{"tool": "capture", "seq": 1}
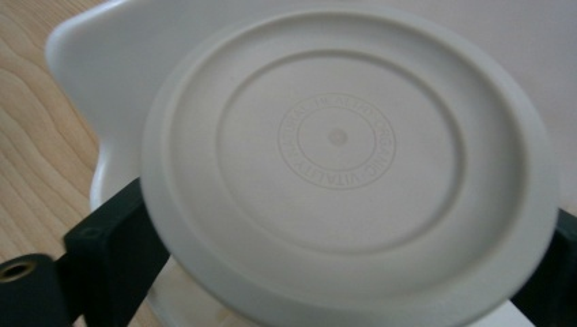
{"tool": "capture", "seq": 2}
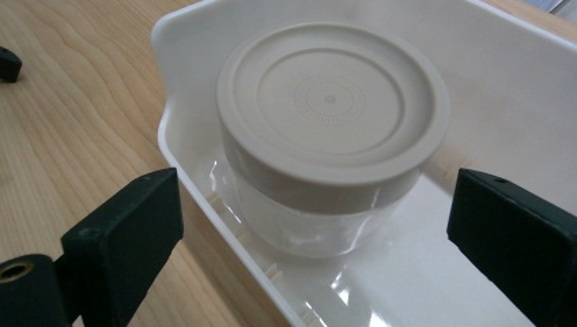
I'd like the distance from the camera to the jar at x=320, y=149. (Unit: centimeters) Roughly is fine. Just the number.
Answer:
9
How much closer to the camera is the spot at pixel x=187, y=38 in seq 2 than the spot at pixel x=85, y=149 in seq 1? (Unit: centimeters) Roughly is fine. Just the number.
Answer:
4
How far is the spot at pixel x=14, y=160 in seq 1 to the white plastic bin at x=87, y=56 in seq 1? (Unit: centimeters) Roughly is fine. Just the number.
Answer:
13
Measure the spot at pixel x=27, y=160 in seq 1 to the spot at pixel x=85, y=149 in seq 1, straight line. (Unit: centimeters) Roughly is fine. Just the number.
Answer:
3
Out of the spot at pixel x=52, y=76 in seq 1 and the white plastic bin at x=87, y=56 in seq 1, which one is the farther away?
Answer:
spot at pixel x=52, y=76 in seq 1
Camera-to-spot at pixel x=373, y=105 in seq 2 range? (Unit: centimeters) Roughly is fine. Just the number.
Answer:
10
